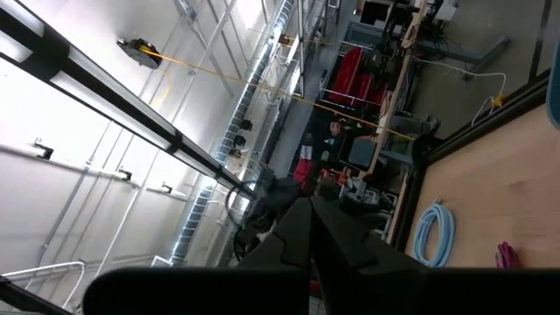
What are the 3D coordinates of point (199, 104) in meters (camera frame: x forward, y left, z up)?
(3.823, 1.094, 0.741)

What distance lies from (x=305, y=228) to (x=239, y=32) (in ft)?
15.246

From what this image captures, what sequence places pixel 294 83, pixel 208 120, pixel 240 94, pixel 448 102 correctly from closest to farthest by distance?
pixel 448 102, pixel 208 120, pixel 240 94, pixel 294 83

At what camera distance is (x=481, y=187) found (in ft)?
1.531

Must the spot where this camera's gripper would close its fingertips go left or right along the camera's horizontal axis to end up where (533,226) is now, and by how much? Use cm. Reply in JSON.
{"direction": "right", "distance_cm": 28.7}

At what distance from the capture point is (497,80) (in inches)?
91.75

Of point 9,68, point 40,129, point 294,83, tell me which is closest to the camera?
point 9,68

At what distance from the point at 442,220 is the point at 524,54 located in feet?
7.628

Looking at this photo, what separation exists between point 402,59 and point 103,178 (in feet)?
10.279

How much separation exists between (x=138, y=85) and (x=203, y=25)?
1204 millimetres

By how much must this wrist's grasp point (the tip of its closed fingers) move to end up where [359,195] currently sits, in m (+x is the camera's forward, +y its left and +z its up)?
(2.254, -0.640, -0.282)

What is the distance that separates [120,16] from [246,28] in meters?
2.301

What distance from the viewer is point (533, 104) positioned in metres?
0.397

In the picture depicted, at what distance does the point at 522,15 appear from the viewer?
7.493 ft

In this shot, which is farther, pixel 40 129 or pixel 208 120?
pixel 208 120

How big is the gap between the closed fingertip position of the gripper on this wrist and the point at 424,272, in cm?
7.4

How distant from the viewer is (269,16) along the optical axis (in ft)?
15.544

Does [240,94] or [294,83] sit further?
[294,83]

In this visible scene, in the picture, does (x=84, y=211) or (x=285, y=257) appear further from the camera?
(x=84, y=211)

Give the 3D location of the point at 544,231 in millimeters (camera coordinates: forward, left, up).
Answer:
(314, -294, -80)

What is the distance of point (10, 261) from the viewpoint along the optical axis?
224.4 centimetres

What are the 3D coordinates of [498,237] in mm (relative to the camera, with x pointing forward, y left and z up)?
(384, -297, -107)

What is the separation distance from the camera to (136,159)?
324.6 cm

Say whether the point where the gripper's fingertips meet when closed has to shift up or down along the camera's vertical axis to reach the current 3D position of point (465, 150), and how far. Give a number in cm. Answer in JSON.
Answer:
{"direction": "up", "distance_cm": 3.8}

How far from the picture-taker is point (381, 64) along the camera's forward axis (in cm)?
270.9

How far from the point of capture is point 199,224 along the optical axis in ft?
14.866

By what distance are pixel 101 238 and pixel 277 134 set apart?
326.7cm
